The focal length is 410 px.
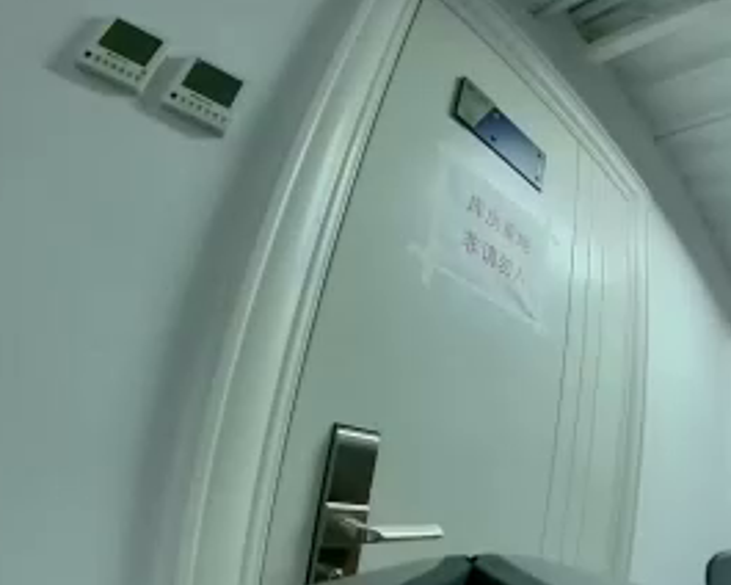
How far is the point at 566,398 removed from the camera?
798 mm

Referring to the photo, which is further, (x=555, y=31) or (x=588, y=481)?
(x=555, y=31)

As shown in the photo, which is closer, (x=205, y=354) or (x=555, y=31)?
(x=205, y=354)

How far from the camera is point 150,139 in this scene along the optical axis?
1.521ft

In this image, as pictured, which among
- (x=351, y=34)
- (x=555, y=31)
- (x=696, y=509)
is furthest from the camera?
(x=696, y=509)

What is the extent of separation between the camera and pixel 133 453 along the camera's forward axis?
40.2 centimetres

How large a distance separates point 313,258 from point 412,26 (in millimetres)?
513

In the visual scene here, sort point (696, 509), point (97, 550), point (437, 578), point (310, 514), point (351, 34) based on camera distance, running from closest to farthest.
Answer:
point (437, 578) < point (97, 550) < point (310, 514) < point (351, 34) < point (696, 509)

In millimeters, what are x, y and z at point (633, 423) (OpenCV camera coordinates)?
(709, 347, 929)

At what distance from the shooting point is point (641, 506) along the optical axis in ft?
3.05

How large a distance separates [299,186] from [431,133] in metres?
0.30

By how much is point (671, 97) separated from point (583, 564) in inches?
60.89

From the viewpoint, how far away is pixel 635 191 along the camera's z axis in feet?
3.67

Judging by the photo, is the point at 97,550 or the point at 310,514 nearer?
the point at 97,550

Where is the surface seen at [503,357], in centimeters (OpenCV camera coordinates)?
(24.9, 11.7, 71.8)

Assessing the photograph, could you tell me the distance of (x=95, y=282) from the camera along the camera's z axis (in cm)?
41.4

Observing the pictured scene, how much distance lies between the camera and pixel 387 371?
1.942ft

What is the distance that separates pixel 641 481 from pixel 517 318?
699mm

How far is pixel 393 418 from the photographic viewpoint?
58.3 centimetres

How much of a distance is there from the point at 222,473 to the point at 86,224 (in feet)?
0.98

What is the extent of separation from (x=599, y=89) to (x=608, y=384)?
93.2cm

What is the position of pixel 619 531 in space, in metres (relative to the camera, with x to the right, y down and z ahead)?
(0.647, 0.625, 0.847)

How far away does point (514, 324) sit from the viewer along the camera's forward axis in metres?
0.74
